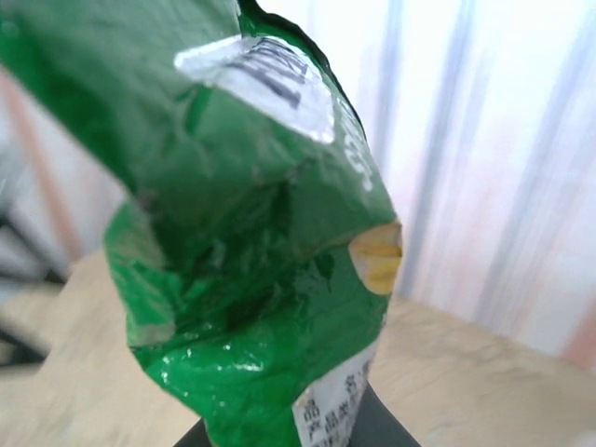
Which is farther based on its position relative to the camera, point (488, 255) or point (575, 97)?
point (488, 255)

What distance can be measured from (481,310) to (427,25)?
17.33 inches

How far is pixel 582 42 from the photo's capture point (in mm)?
392

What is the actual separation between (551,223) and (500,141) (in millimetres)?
131

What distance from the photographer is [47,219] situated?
75.2 cm

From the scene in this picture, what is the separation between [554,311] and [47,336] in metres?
0.788

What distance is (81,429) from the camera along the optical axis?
0.467 meters

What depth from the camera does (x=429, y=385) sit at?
52.0 centimetres

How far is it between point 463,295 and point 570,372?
17.6 cm

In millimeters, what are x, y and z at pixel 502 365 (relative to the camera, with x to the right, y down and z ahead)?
(311, 217, 547)

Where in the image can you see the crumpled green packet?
[252, 261]

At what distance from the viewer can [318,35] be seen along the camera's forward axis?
55.8 centimetres

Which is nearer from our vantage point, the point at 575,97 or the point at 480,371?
the point at 575,97

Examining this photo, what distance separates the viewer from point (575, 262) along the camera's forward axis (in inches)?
19.19

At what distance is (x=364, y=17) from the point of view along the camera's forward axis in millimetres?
507

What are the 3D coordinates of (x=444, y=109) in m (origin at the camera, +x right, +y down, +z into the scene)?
(0.204, -0.153, 0.500)

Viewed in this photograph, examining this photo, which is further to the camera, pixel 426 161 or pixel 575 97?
pixel 426 161

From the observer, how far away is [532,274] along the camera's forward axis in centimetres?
52.7
